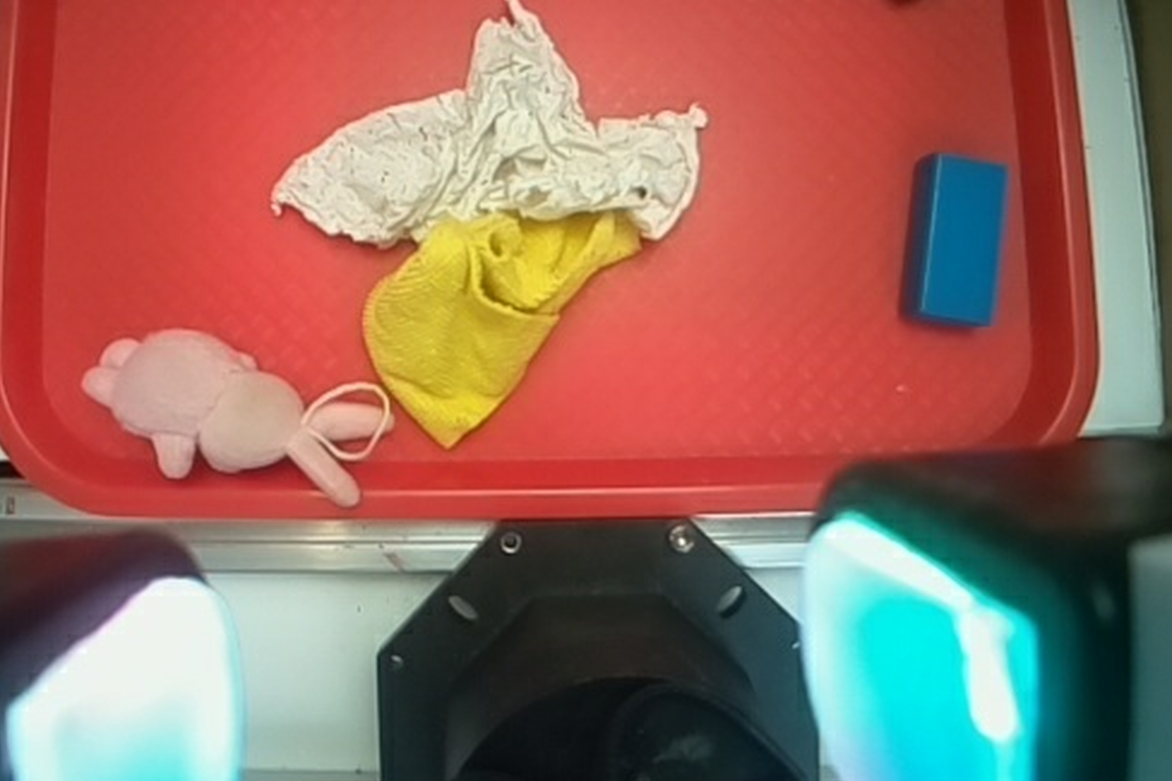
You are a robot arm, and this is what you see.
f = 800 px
<question>Suppose the tray at (162, 1) and a cup placed at the exact middle of the image trade positions. Which way does the cup travel, right or left?</question>
<answer>left</answer>
<question>Which of the image's two halves, right or left, should you print if you want the blue block at (952, 239) out of the print?</question>
<answer>left</answer>
